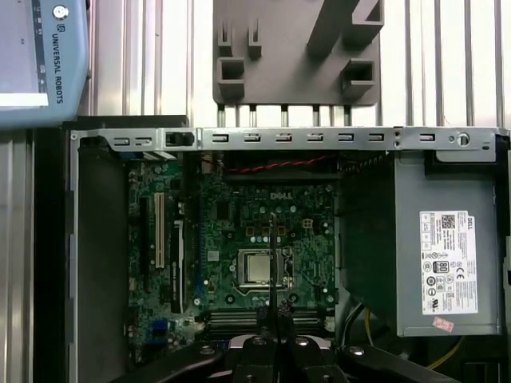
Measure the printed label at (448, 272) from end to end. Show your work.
Real size ≈ 7.7 cm
Endpoints: (447, 211), (450, 313)
Size in the image = √((450 − 447)² + (313 − 211)²) = 102 px
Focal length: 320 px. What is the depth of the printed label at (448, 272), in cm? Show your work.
Distance = focal length × real size / size in the image = 320 × 7.7 / 102 = 24.2 cm
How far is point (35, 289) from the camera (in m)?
0.370
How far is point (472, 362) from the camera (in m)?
0.239
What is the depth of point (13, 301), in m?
0.372
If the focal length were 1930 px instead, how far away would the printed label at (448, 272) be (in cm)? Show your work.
Distance = focal length × real size / size in the image = 1930 × 7.7 / 102 = 145.7 cm
